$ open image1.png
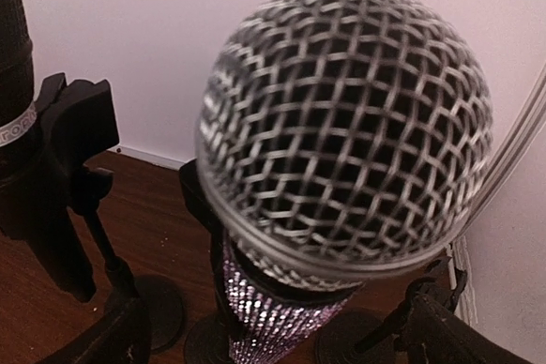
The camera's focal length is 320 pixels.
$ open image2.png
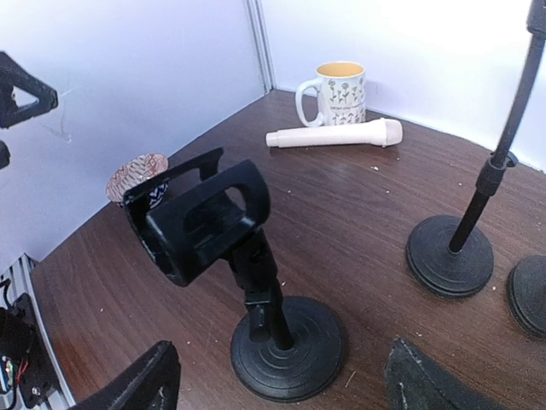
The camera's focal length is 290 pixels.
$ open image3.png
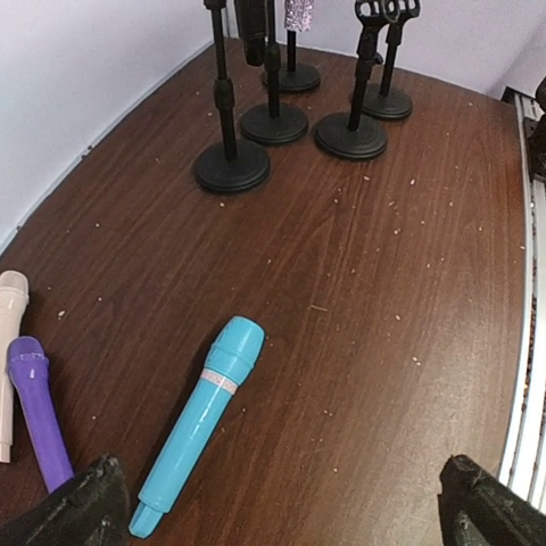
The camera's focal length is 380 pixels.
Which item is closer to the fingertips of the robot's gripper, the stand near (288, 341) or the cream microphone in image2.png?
The stand.
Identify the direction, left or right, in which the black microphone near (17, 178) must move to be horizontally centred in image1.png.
Right.
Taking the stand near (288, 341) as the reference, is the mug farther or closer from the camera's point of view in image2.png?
Farther.
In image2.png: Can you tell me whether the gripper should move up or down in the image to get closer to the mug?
Up.
